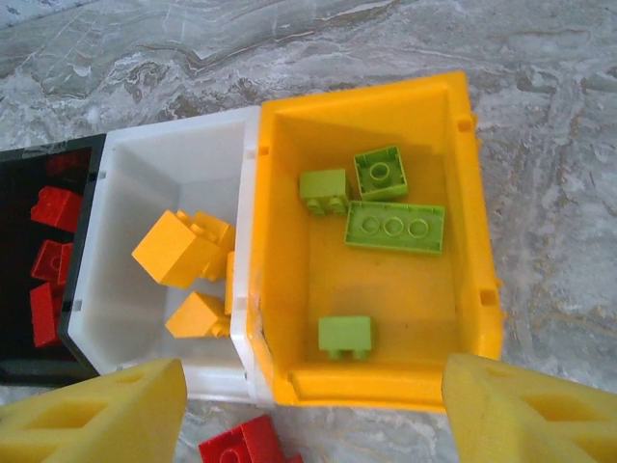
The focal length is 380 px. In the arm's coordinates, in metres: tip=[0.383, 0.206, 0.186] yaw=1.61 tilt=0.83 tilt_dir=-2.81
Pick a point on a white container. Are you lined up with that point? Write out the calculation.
White container: at (125, 192)
Where the gripper would land if it went straight down: (383, 369)
Gap right in the picture ≈ -0.169 m
Gap up in the picture ≈ 0.123 m
Picture right, in the arm's axes = (cos(yaw), sin(yaw)) = (cos(1.61), sin(1.61)) = (-0.039, 0.999)
Picture up, in the arm's axes = (-sin(yaw), cos(yaw)) = (-0.999, -0.039)
Move = gap right × picture right + gap up × picture up = -0.169 × (-0.039, 0.999) + 0.123 × (-0.999, -0.039) = (-0.116, -0.174) m
Goal = tip + move = (0.383, 0.206) + (-0.116, -0.174) = (0.267, 0.032) m
Distance to move = √((-0.116)² + (-0.174)²) = 0.209 m
Lined up (within 0.02 m)? 0.209 ≥ 0.02, so no
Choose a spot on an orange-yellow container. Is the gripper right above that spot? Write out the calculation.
Orange-yellow container: at (471, 289)
Where the gripper would land if it went straight down: (383, 369)
Gap right in the picture ≈ 0.048 m
Gap up in the picture ≈ 0.035 m
Picture right, in the arm's axes = (cos(yaw), sin(yaw)) = (cos(1.61), sin(1.61)) = (-0.039, 0.999)
Picture up, in the arm's axes = (-sin(yaw), cos(yaw)) = (-0.999, -0.039)
Move = gap right × picture right + gap up × picture up = 0.048 × (-0.039, 0.999) + 0.035 × (-0.999, -0.039) = (-0.037, 0.047) m
Goal = tip + move = (0.383, 0.206) + (-0.037, 0.047) = (0.346, 0.253) m
Distance to move = √((-0.037)² + 0.047²) = 0.060 m
Lined up (within 0.02 m)? 0.060 ≥ 0.02, so no
